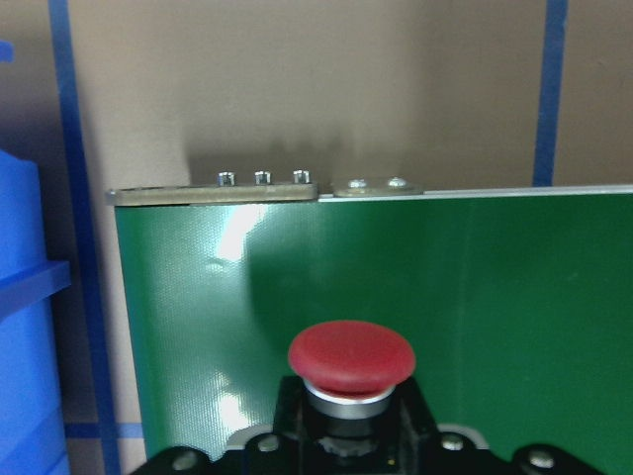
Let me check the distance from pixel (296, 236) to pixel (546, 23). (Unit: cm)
Just about 16.2 cm.
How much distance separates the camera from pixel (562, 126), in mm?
228 mm from the camera.
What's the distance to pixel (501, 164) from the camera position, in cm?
It's about 23.3 cm away.
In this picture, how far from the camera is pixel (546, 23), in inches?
The camera is 8.6 in from pixel (546, 23).
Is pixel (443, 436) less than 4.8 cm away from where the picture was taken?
no
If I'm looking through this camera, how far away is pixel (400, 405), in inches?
About 5.7 in.
